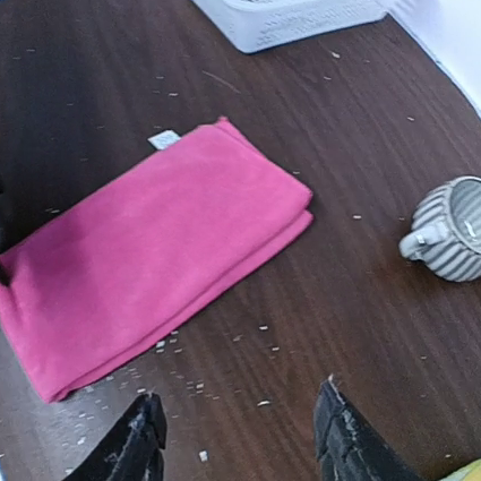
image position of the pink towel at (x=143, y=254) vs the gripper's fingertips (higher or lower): higher
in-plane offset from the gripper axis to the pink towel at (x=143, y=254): left by 0.08 m; down by 0.08 m
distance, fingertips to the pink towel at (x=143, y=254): 0.26 m
